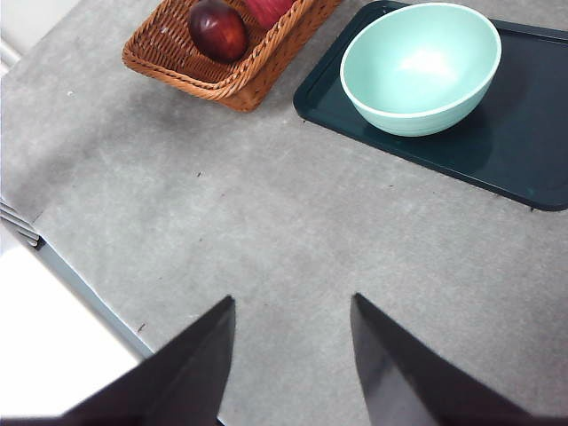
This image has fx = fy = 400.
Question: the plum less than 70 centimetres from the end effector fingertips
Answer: Yes

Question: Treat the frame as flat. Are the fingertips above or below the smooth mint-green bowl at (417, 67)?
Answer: In the frame, the fingertips are below the smooth mint-green bowl at (417, 67).

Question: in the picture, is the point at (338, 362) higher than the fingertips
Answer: No.

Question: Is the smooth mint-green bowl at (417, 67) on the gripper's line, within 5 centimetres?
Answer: No

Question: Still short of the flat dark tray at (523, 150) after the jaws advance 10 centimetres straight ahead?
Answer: Yes

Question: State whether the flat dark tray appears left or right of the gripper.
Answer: Right for the flat dark tray.

